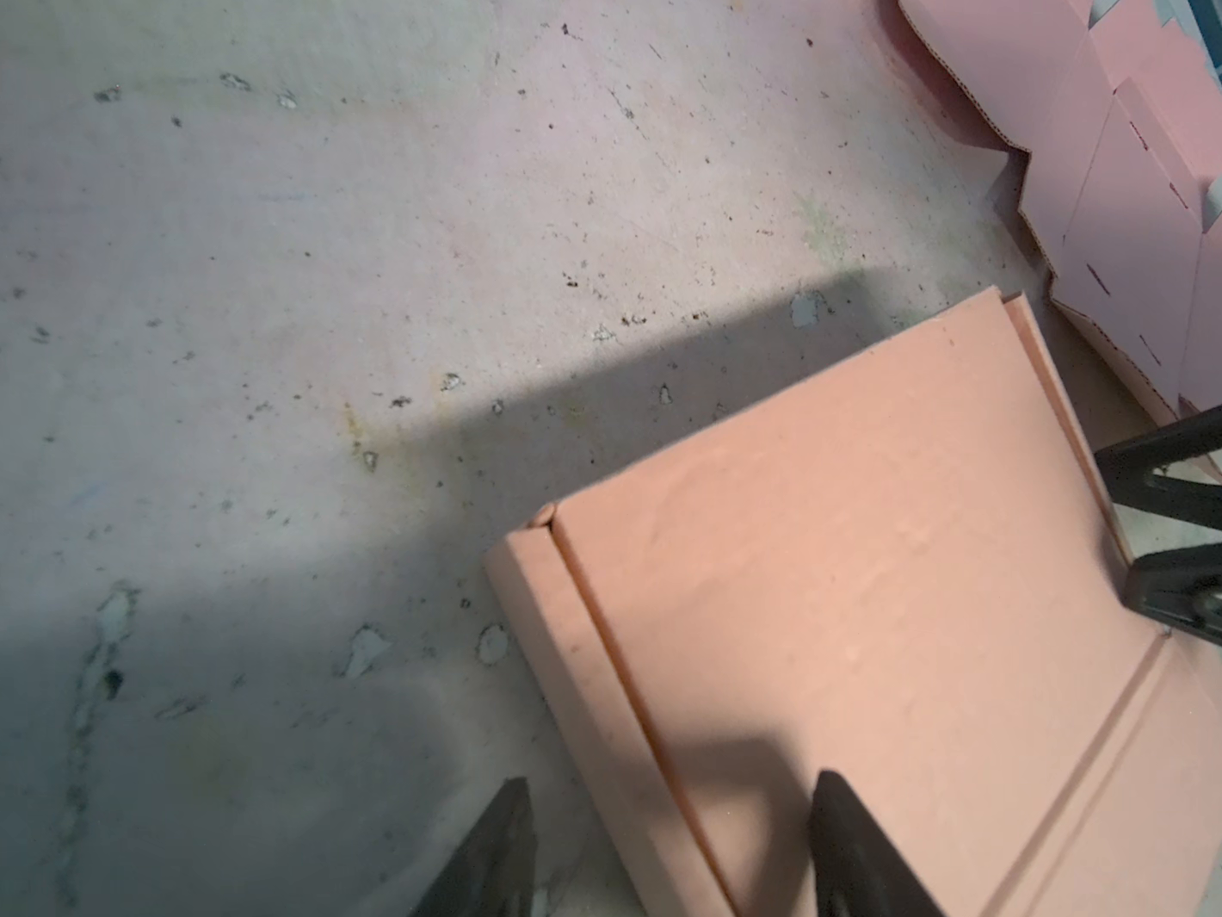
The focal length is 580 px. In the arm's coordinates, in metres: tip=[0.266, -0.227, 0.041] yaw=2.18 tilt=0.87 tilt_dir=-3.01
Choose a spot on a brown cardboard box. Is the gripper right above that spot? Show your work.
Brown cardboard box: at (829, 588)
Going straight down, the gripper lands at: (660, 803)
Error right in the image ≈ 0.031 m
Error up in the image ≈ 0.033 m
Image right, in the arm's axes = (cos(yaw), sin(yaw)) = (cos(2.18), sin(2.18)) = (-0.572, 0.820)
Image up, in the arm's axes = (-sin(yaw), cos(yaw)) = (-0.820, -0.572)
Move = error right × image right + error up × image up = 0.031 × (-0.572, 0.820) + 0.033 × (-0.820, -0.572) = (-0.045, 0.007) m
Target = tip + move = (0.266, -0.227) + (-0.045, 0.007) = (0.221, -0.220) m
Length of the move = √((-0.045)² + 0.007²) = 0.046 m
Lined up (within 0.02 m)? 0.046 ≥ 0.02, so no
